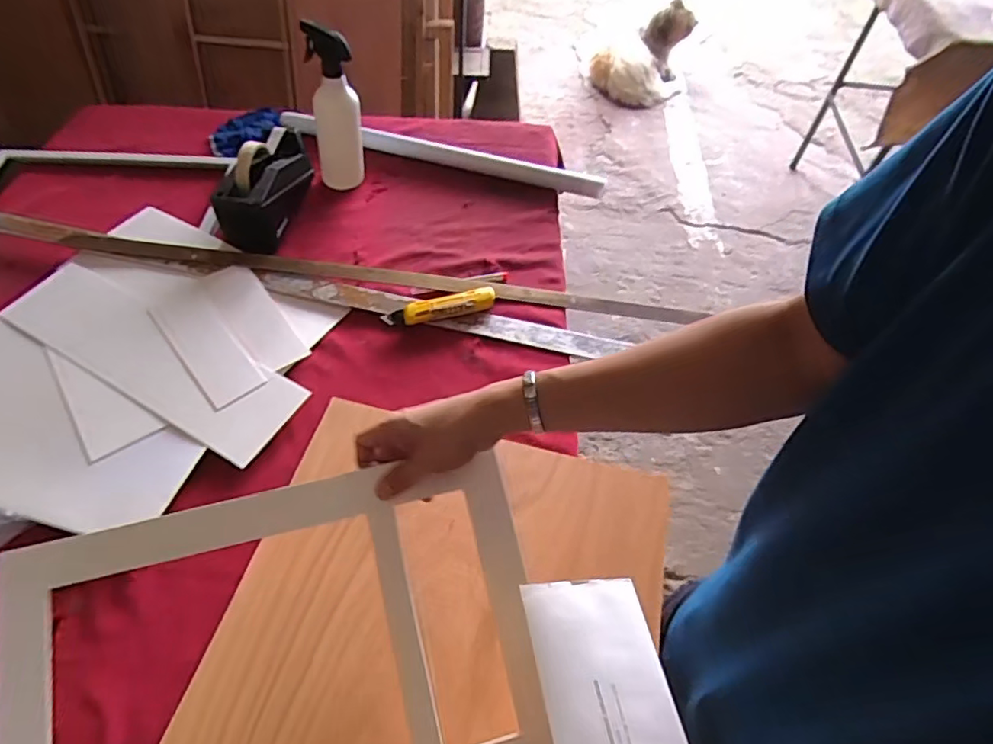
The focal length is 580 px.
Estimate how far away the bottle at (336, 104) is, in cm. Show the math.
Edges: (323, 27), (346, 191)
Real size across the view ≈ 25.5 cm
Apparent size = √((346 - 323)² + (191 - 27)²) = 166 px
Distance = focal length · real size / apparent size = 580 · 25.5 / 166 = 89.1 cm
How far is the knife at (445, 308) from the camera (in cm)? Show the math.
Edges: (383, 320), (495, 297)
Real size across the view ≈ 15.5 cm
Apparent size = √((495 - 383)² + (320 - 297)²) = 114 px
Distance = focal length · real size / apparent size = 580 · 15.5 / 114 = 78.9 cm
